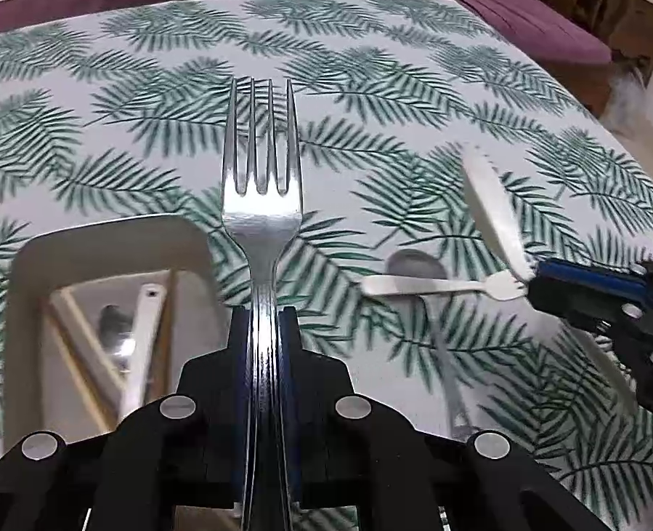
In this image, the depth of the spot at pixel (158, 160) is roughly 35.7 cm.
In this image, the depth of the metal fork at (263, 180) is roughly 14.8 cm.
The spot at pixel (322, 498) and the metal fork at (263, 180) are 10.4 cm apart.
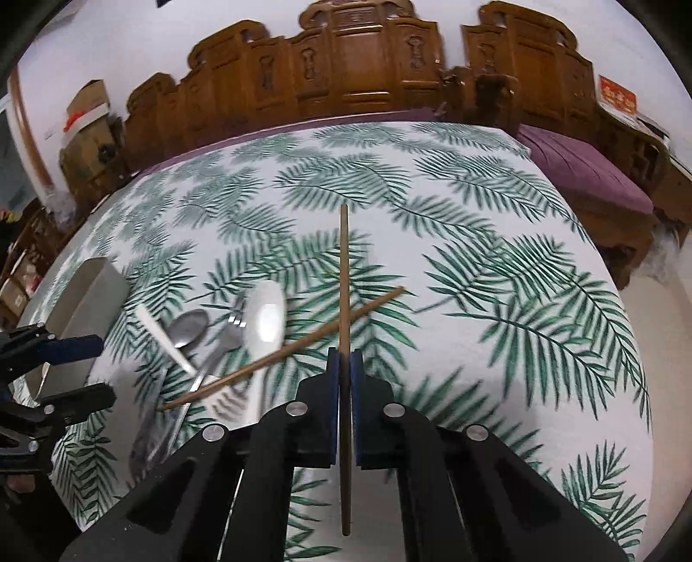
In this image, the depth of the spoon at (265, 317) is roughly 18.5 cm.
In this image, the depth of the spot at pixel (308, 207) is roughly 29.9 cm.
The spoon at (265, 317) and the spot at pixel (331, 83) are 121.9 cm apart.
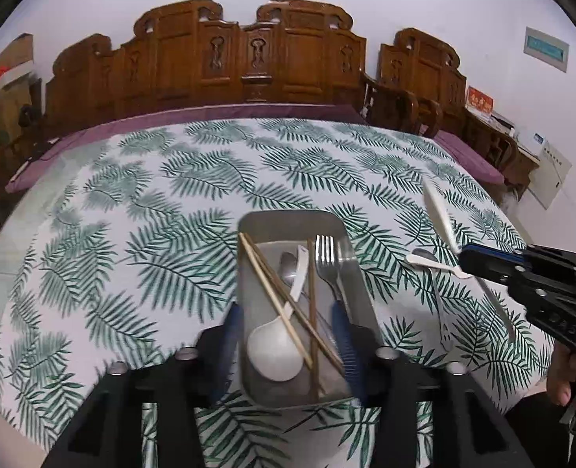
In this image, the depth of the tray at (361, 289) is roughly 25.0 cm.
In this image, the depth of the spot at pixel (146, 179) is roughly 41.3 cm.
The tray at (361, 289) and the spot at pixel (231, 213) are 21.6 cm apart.
